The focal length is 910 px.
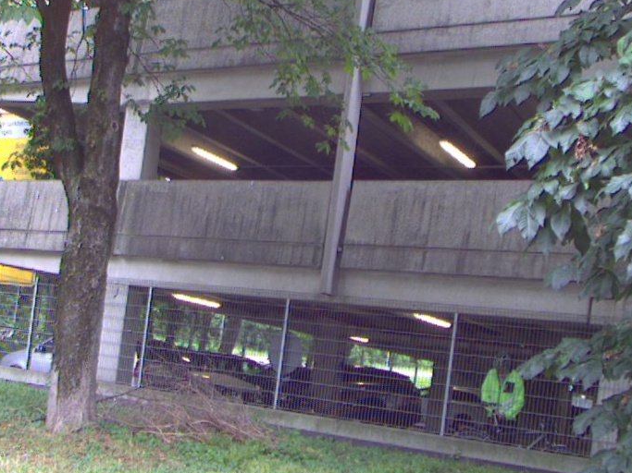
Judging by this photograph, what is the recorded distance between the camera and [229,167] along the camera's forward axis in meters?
19.5

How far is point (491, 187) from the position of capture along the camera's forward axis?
11.9m

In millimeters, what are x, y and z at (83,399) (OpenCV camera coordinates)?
(-2252, 1512, 8611)

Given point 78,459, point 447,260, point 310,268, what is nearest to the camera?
point 78,459

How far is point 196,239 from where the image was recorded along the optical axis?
13835mm

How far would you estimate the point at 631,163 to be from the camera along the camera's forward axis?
4174mm

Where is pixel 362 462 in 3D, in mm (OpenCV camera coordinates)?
(466, 2210, 9141)

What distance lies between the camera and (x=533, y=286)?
451 inches

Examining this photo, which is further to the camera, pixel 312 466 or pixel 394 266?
pixel 394 266

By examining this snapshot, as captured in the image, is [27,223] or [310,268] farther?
[27,223]

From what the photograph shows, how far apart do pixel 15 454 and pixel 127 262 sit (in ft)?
23.3

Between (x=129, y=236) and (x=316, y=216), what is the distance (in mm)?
3310

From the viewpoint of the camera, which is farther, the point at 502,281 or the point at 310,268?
the point at 310,268

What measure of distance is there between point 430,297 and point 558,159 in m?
7.66

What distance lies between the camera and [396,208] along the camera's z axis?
12386 millimetres

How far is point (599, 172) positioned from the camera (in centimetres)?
430

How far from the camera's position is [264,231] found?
43.7ft

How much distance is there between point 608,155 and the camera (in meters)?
4.40

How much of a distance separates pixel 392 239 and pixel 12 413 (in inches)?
210

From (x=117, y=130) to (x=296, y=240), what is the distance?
177 inches

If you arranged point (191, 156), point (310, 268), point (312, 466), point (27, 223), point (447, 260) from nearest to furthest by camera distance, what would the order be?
point (312, 466), point (447, 260), point (310, 268), point (27, 223), point (191, 156)

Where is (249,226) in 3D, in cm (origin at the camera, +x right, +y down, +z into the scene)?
(-99, -13, 1345)

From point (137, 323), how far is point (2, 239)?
316 cm
